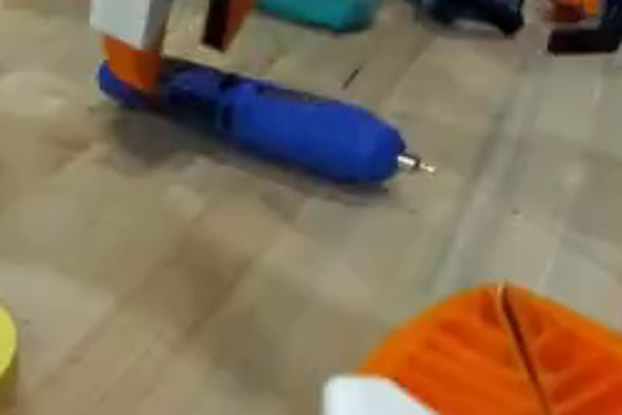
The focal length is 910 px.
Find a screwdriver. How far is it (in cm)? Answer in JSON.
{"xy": [314, 132], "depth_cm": 53.9}
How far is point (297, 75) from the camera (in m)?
0.69
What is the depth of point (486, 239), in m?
0.53
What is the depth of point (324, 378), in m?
0.41
